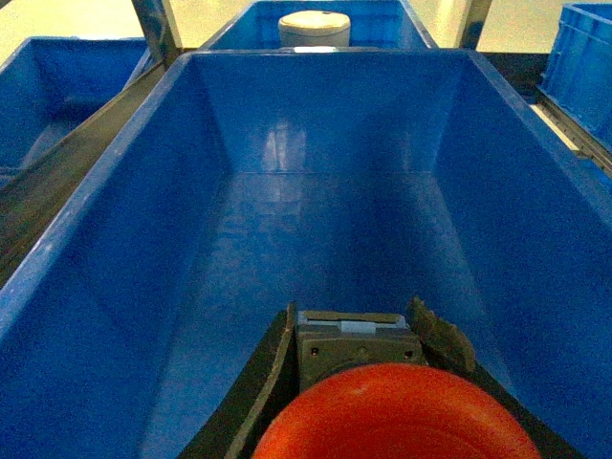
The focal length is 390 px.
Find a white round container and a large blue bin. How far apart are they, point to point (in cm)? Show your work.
White round container: at (311, 28), depth ≈ 75.0 cm
Large blue bin: at (368, 181), depth ≈ 55.8 cm
Gap across the image ≈ 33.9 cm
Depth gap = 75.0 - 55.8 = 19.2 cm
Distance = sqrt(gap across the image^2 + depth gap^2) = sqrt(33.9^2 + 19.2^2) = 39.0 cm
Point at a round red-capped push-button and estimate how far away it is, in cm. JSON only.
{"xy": [385, 410], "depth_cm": 6.0}
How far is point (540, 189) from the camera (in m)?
0.301
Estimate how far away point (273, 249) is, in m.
0.464
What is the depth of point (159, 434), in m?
0.309
